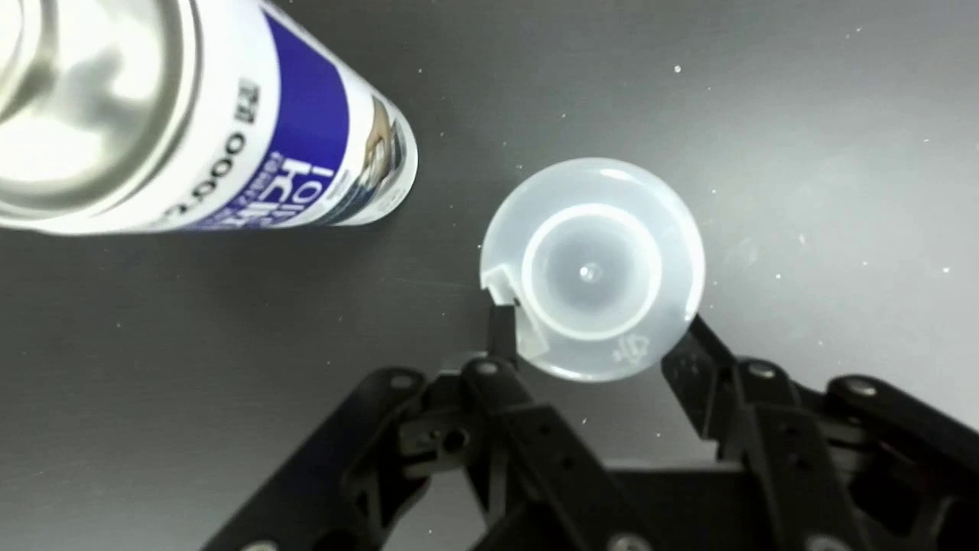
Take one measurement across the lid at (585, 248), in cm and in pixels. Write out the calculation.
Physical span: about 7.0 cm
Edge pixels: (542, 170), (651, 365)
Apparent span = sqrt((651 - 542)^2 + (365 - 170)^2) = 223 px
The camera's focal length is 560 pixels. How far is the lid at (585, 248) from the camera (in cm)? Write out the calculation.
Depth = focal length * physical span / apparent span = 560 * 7.0 / 223 = 17.6 cm
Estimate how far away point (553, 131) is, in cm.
25.3
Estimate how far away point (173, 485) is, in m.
0.285
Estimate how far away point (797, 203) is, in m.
0.249
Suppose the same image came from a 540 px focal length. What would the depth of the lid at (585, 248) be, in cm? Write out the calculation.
Depth = focal length * physical span / apparent span = 540 * 7.0 / 223 = 17.0 cm
